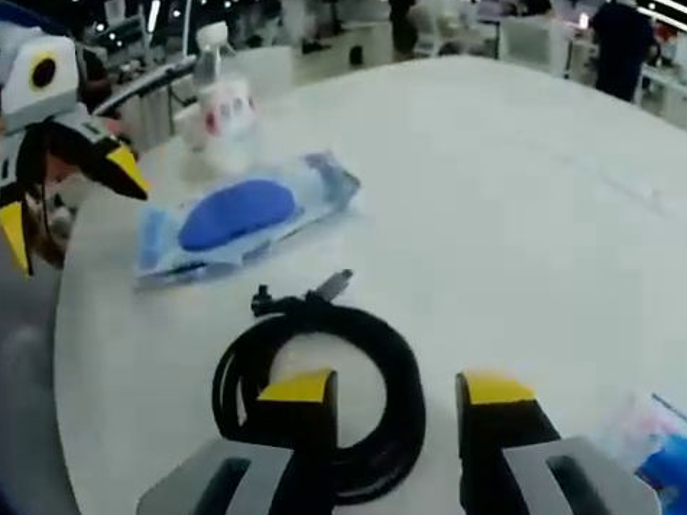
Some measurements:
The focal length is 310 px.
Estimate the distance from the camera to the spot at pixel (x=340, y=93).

Depth: 0.543 metres.

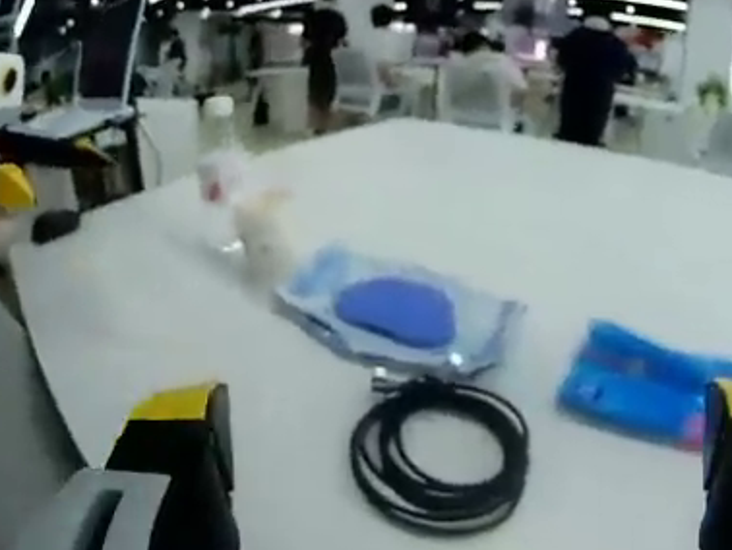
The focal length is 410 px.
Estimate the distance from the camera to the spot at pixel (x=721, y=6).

Depth: 2.910 metres.

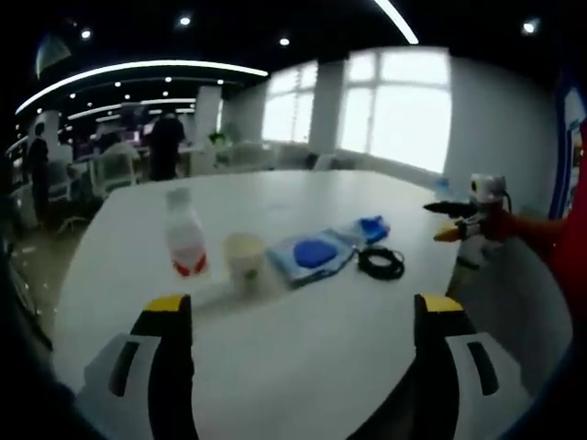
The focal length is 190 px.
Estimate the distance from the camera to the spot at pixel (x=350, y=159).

Depth: 2.885 metres.

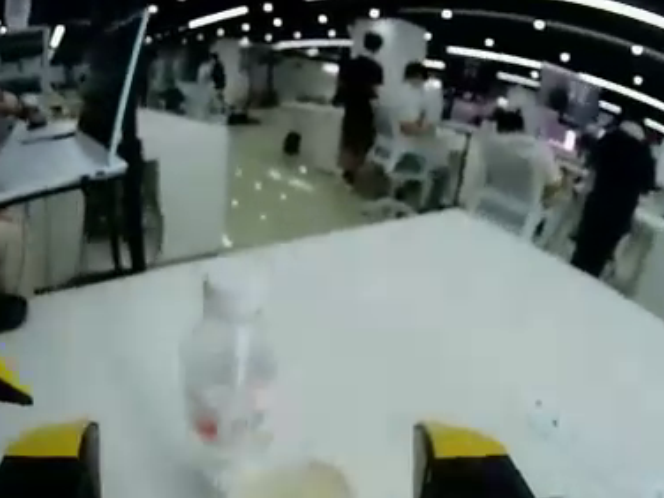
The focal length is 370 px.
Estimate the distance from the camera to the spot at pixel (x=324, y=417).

Depth: 0.325 metres.

